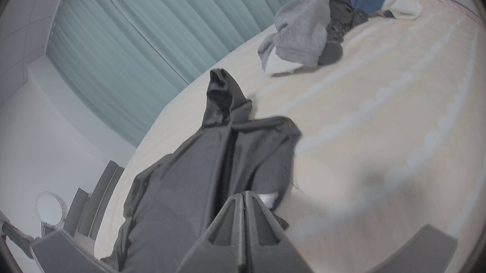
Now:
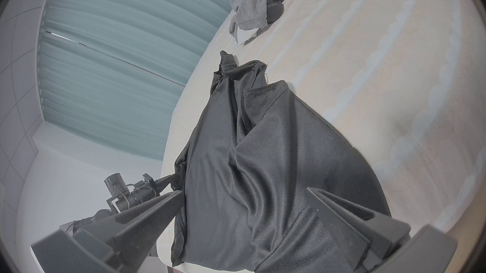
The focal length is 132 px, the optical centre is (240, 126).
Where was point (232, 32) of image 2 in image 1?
[260, 53]
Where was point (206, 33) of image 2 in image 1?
[231, 41]
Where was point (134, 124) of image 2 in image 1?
[124, 100]
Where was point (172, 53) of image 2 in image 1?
[189, 46]
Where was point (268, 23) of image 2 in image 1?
[318, 64]
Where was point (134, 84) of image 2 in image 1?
[140, 60]
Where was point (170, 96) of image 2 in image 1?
[170, 88]
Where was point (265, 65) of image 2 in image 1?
[299, 135]
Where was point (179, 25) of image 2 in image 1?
[208, 21]
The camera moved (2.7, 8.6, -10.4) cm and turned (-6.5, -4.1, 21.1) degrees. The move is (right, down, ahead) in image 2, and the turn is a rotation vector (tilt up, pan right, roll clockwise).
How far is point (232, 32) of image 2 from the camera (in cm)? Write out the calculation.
In image 1: (260, 53)
Lens distortion: too large to triangulate
Depth ≈ 42.5 cm
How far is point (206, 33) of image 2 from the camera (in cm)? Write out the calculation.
In image 1: (231, 41)
Lens distortion: too large to triangulate
Depth ≈ 122.4 cm
